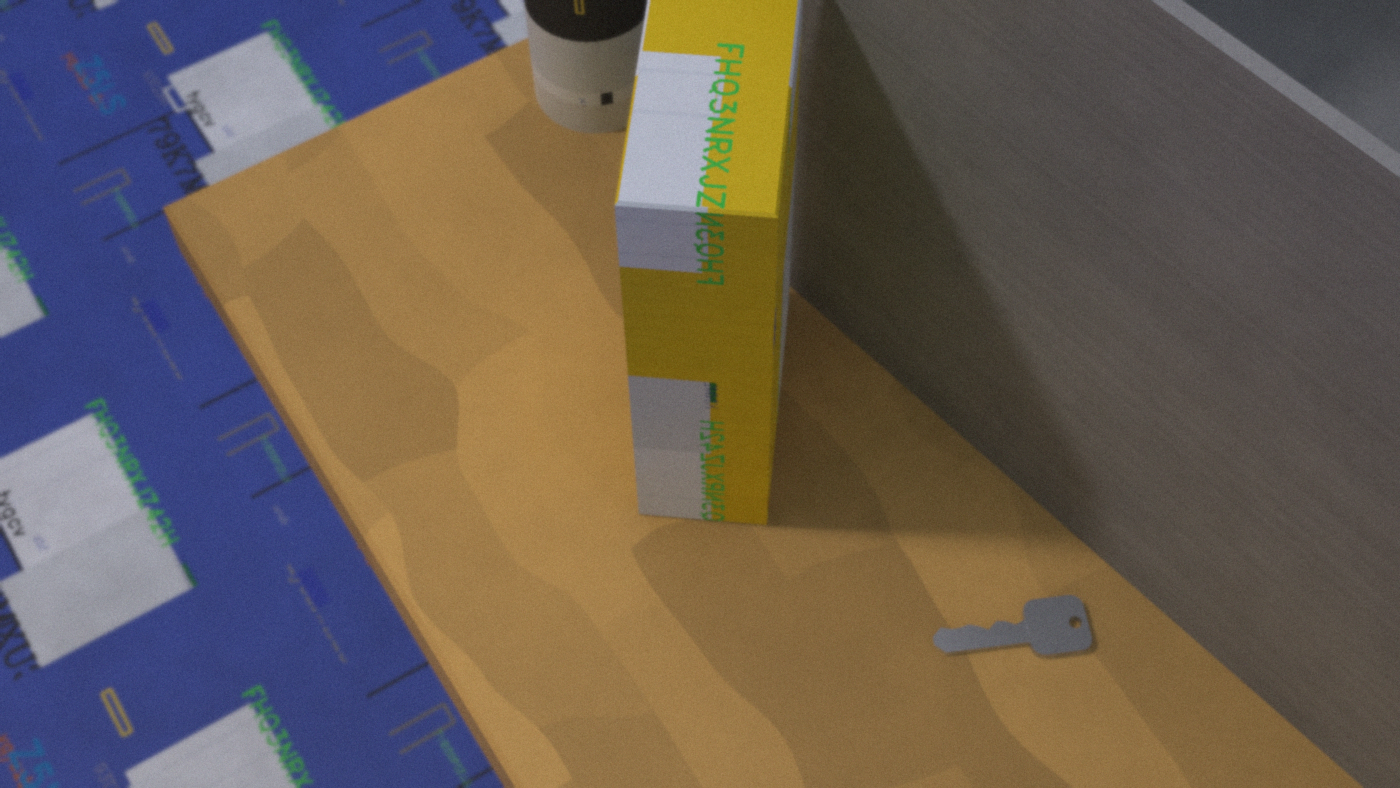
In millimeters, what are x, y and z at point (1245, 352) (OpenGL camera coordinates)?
(134, 10, -482)

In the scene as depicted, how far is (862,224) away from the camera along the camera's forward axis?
59.5cm

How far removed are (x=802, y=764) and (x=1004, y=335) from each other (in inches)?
5.43

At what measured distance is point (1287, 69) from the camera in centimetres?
70.5

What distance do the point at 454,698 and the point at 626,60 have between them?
22.4 centimetres

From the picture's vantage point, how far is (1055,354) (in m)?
0.553

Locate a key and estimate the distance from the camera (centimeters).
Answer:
[1032, 631], 58.8 centimeters

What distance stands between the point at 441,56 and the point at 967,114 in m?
1.141

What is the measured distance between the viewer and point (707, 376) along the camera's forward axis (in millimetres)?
541

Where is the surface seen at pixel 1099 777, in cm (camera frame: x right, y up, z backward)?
(11.6, -11.1, -56.7)

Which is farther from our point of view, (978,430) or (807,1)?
(978,430)

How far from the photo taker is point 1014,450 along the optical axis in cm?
60.6

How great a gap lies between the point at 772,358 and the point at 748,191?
0.211 feet

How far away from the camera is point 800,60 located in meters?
0.565

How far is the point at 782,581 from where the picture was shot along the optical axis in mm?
601

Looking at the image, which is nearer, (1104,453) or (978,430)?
(1104,453)

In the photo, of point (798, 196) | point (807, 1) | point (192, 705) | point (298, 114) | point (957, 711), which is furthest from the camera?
point (298, 114)

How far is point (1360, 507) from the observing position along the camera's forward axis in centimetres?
48.4
